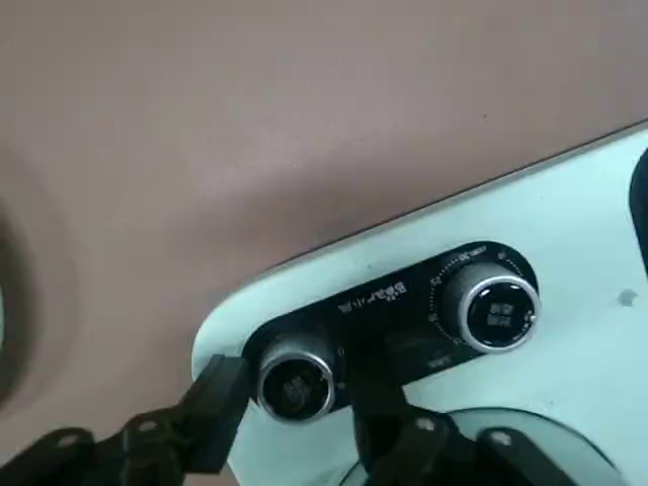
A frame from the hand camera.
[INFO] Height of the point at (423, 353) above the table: 5 cm
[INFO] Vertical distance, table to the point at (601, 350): 5 cm
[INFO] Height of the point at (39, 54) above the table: 0 cm
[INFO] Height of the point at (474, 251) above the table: 6 cm
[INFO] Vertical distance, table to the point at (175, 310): 0 cm
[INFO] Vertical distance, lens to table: 22 cm
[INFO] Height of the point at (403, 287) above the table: 6 cm
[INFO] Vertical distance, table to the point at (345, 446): 5 cm
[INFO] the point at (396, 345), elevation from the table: 5 cm
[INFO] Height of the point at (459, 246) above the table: 6 cm
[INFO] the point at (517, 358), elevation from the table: 5 cm
